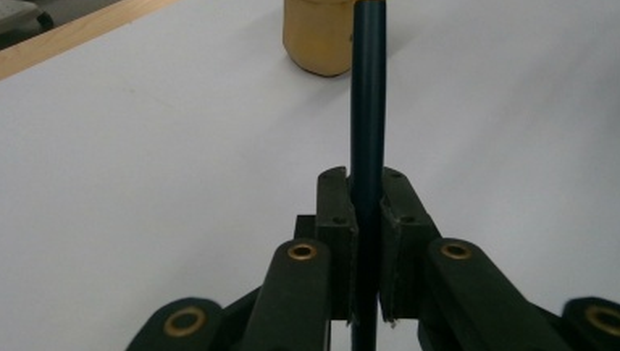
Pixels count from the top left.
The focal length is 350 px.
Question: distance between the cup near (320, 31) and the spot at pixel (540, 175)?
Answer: Just about 17.5 cm.

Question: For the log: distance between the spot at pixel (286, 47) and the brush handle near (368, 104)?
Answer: It's about 23.2 cm.

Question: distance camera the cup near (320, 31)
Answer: It's about 25.1 cm away.

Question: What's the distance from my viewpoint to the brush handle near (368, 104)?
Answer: About 7.1 cm from the camera.

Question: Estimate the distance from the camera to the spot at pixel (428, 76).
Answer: Its depth is about 27.3 cm.

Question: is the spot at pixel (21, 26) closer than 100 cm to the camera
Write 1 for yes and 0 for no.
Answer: 0

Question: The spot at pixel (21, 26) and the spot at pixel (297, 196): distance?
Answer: I'd say 186.1 cm.

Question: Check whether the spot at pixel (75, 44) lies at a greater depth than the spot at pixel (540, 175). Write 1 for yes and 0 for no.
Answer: 1

